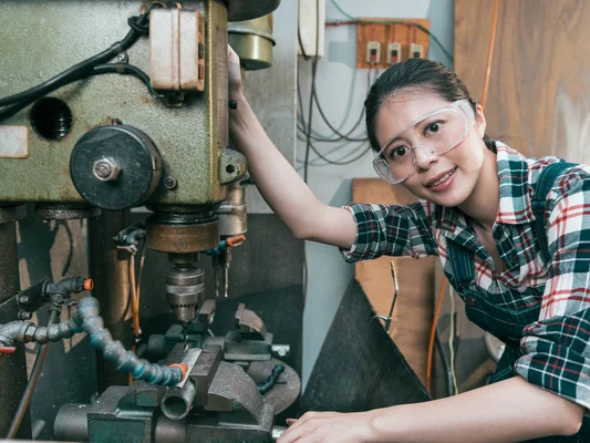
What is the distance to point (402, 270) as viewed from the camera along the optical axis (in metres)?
2.14

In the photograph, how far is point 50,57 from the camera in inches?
27.7

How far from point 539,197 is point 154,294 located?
1219 millimetres

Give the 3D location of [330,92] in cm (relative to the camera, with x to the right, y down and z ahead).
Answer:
(16, -57, 217)

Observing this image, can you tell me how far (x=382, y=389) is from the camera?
1.15 meters

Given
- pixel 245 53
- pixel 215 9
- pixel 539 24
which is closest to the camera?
pixel 215 9

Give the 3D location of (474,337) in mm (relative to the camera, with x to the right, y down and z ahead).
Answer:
(799, 515, 2156)

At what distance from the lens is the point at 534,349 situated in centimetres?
80

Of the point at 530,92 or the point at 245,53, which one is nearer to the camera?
the point at 245,53

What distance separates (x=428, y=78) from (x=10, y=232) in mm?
851

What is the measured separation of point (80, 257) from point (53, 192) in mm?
787

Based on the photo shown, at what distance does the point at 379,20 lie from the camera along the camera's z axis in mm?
2100

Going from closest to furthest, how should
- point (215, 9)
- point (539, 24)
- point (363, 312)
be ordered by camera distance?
1. point (215, 9)
2. point (363, 312)
3. point (539, 24)

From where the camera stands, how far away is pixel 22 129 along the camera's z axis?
0.72m

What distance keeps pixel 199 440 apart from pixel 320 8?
174cm

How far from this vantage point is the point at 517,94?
2.05m

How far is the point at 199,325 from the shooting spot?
1.28 metres

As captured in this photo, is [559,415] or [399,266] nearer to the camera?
[559,415]

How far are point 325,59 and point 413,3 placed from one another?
45 cm

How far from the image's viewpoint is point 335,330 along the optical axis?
171 cm

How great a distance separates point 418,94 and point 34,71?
2.33ft

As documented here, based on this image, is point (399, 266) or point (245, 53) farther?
point (399, 266)

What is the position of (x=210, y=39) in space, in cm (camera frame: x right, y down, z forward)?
(-12, -26, 69)
